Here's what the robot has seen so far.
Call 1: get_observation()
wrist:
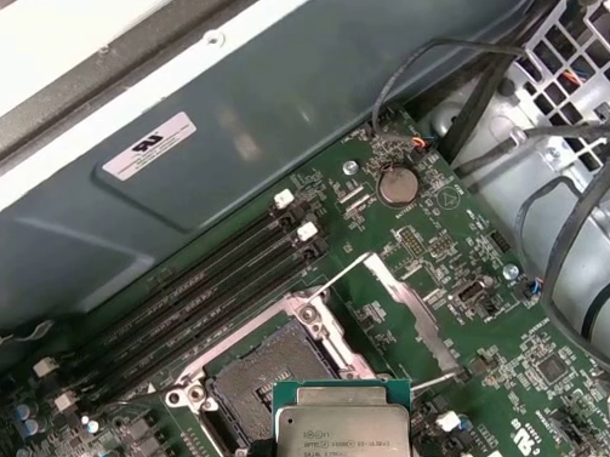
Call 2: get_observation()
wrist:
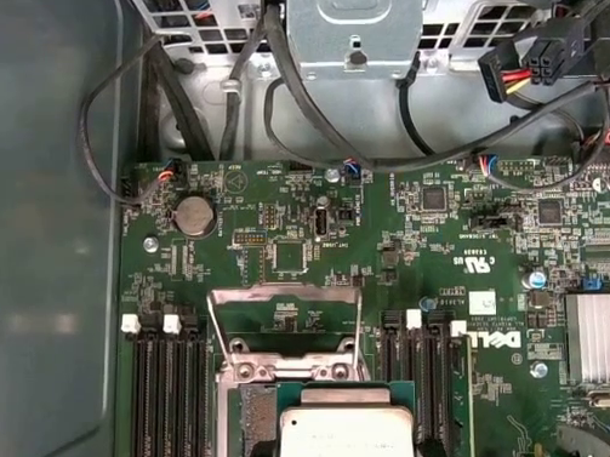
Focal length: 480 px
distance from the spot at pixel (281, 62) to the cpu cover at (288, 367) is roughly 14 centimeters
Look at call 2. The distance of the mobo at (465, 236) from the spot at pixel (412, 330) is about 6 centimeters.
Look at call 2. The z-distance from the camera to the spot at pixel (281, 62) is 18 centimeters.
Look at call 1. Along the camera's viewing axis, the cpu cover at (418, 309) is 25 centimeters out.
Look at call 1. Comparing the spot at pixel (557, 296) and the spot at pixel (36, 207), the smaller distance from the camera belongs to the spot at pixel (36, 207).
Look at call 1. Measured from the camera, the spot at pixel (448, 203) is 26 centimeters away.
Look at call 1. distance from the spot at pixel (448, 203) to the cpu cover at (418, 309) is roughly 6 centimeters
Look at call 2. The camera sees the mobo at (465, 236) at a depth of 24 centimeters.
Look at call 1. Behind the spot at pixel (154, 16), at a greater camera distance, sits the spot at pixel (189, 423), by 13 centimeters.
